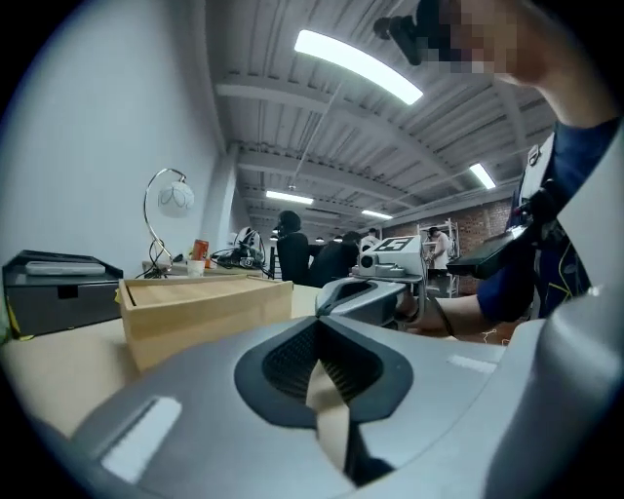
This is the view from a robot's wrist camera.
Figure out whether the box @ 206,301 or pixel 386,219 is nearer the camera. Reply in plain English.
Between pixel 386,219 and the box @ 206,301, the one more in the foreground is the box @ 206,301.

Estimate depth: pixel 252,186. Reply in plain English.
From the viewpoint of this photo, pixel 252,186 is 12.9 ft away.

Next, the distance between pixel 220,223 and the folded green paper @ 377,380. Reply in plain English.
I can't spot any folded green paper.

